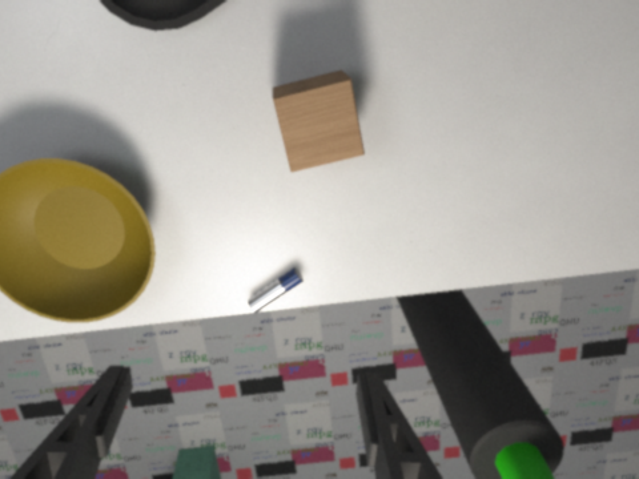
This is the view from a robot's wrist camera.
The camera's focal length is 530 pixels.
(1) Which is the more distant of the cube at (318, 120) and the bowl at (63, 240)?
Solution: It would be the bowl.
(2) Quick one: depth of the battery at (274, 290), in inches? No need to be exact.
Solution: Looks like 17 inches.
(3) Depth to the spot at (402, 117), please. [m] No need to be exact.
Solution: Maybe 0.41 metres.
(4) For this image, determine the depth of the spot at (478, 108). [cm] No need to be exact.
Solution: 41 centimetres.
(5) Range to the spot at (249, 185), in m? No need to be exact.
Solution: Around 0.42 metres.
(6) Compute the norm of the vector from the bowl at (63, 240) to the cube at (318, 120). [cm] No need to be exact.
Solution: About 23 centimetres.
